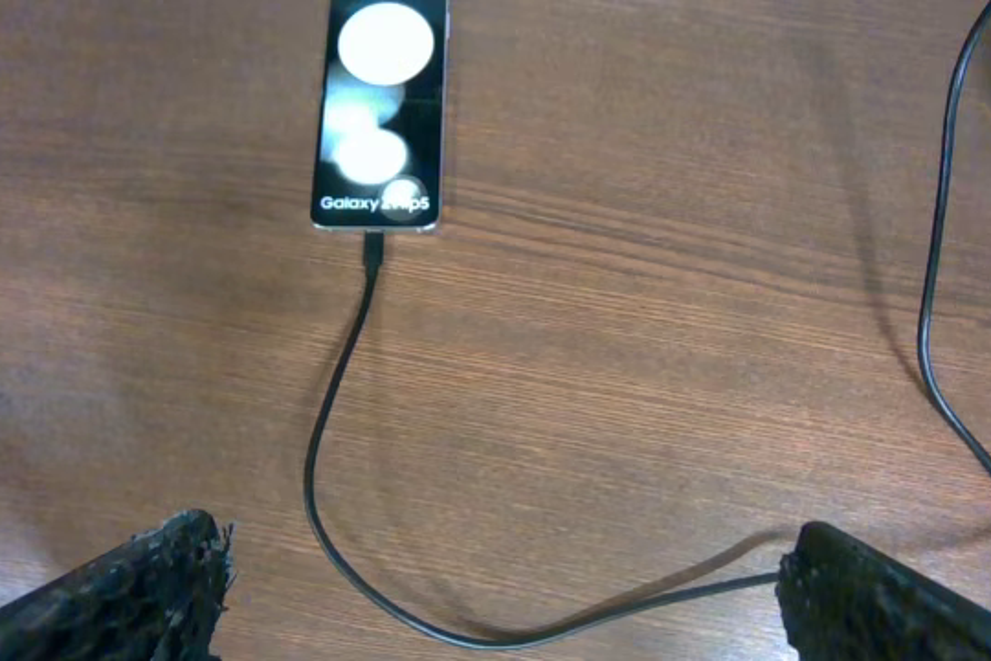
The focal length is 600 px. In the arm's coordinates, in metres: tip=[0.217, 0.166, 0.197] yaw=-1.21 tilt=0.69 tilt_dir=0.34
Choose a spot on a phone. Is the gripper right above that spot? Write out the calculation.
Phone: pixel (378, 144)
Spot straight below the gripper: (506, 509)
Offset right in the image: about -0.075 m
Offset up in the image: about 0.199 m
Image right, in the arm's axes = (cos(yaw), sin(yaw)) = (cos(-1.21), sin(-1.21)) = (0.353, -0.936)
Image up, in the arm's axes = (-sin(yaw), cos(yaw)) = (0.936, 0.353)
Move = offset right * image right + offset up * image up = -0.075 * (0.353, -0.936) + 0.199 * (0.936, 0.353) = (0.160, 0.140) m
New position = tip + move = (0.217, 0.166) + (0.160, 0.140) = (0.377, 0.306) m
Distance to move = sqrt(0.160^2 + 0.140^2) = 0.213 m
Lined up (within 0.02 m)? 0.213 >= 0.02, so no
